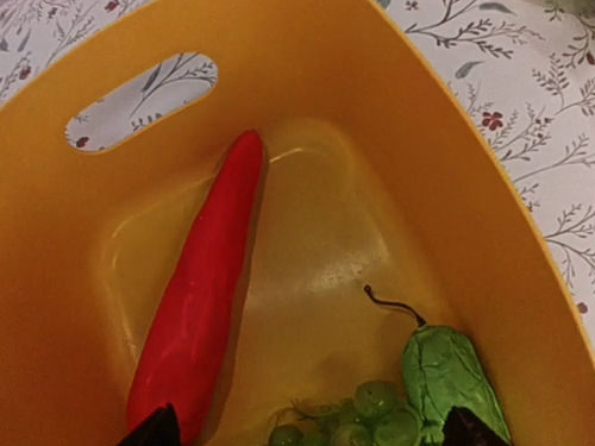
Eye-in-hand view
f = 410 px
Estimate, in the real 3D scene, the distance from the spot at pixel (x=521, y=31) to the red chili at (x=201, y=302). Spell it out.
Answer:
two hundred sixty-six millimetres
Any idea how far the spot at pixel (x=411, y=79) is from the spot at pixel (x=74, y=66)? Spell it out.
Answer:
one hundred thirty-two millimetres
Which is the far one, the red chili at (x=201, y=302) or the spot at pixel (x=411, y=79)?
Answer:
the red chili at (x=201, y=302)
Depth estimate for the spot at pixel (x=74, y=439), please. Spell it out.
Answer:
one hundred sixty millimetres
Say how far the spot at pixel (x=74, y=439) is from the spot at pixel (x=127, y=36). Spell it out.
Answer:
one hundred eighty-six millimetres
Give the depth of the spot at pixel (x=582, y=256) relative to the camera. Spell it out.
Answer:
one hundred ninety-two millimetres
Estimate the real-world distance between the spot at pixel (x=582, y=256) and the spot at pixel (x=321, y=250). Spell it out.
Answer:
one hundred fifty-one millimetres
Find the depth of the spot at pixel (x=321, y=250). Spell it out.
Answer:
two hundred fifteen millimetres
